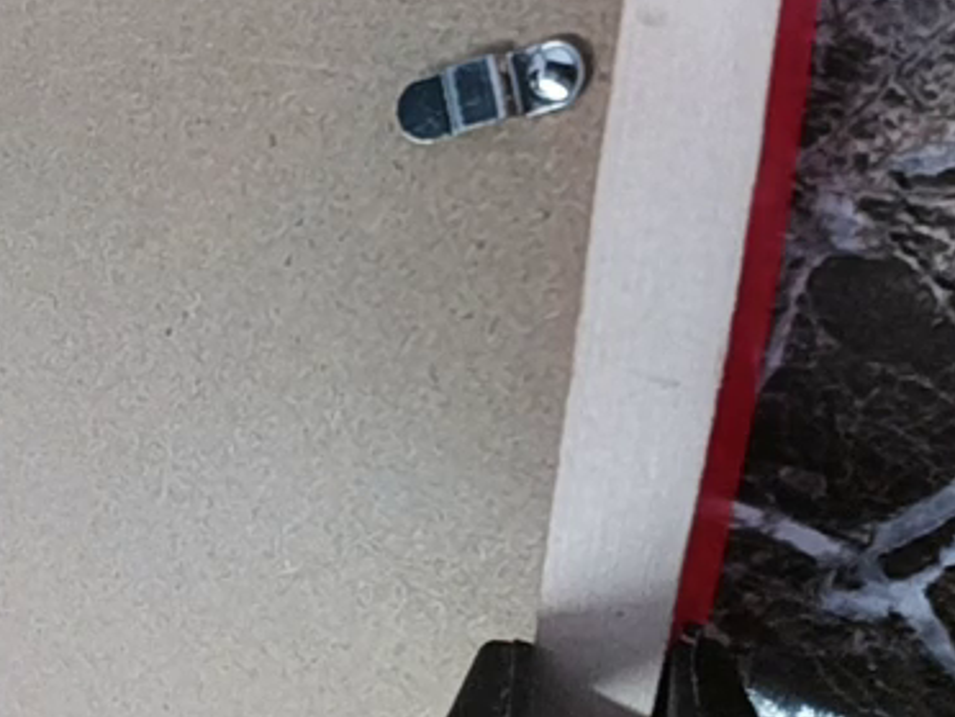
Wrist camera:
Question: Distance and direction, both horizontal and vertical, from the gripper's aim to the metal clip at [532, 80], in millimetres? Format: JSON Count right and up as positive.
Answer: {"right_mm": -8, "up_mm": 59}

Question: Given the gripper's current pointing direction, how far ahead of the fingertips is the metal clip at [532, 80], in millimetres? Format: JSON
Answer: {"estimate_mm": 38}

